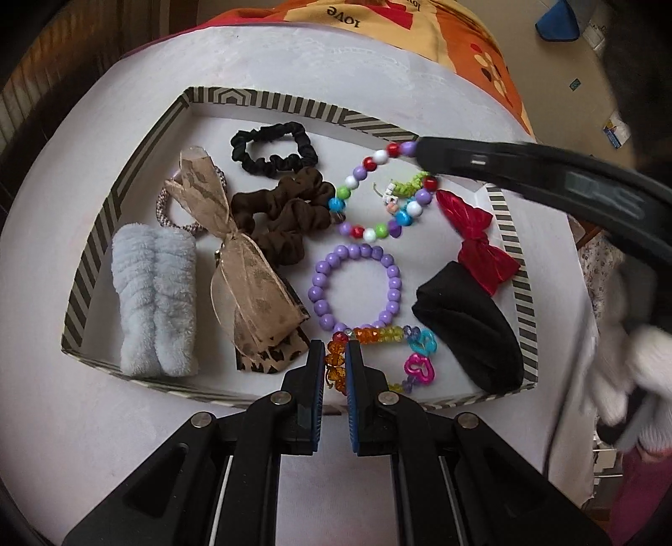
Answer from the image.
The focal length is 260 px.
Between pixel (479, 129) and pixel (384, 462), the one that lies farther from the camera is pixel (479, 129).
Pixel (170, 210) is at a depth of 14.9 cm.
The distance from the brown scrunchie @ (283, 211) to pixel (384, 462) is 17.7 cm.
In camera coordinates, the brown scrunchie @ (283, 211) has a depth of 15.5 cm.
